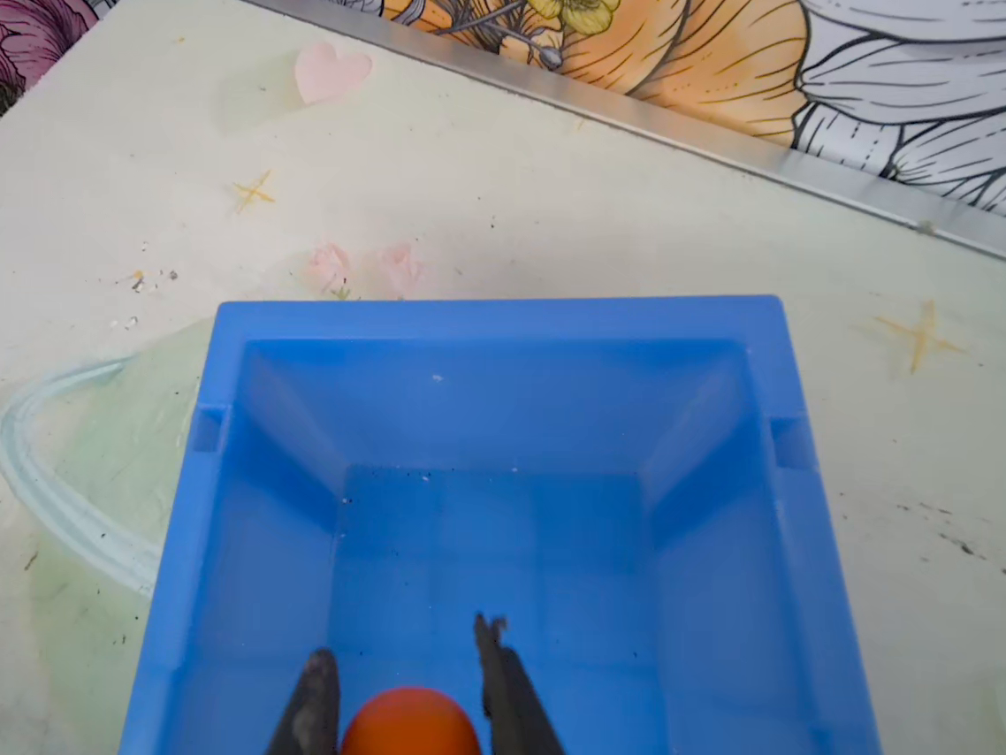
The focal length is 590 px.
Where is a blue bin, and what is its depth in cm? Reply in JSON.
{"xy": [556, 465], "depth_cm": 23.7}
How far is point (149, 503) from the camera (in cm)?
27.0
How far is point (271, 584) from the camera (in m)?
0.185
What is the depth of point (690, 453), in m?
0.183
